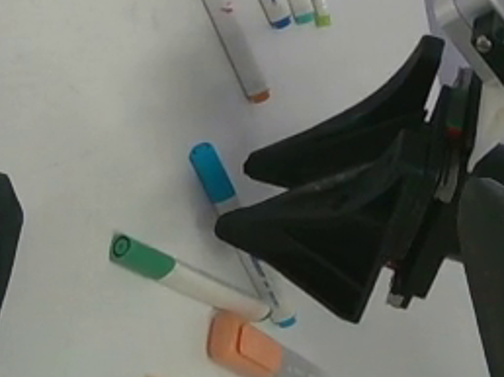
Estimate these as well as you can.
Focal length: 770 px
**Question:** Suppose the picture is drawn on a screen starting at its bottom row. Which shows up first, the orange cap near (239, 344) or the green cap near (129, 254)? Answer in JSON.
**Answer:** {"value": "the orange cap"}

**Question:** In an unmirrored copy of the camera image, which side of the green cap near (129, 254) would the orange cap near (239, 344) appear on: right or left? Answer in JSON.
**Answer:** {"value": "right"}

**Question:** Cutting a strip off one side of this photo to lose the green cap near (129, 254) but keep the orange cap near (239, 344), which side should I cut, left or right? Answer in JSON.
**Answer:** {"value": "left"}

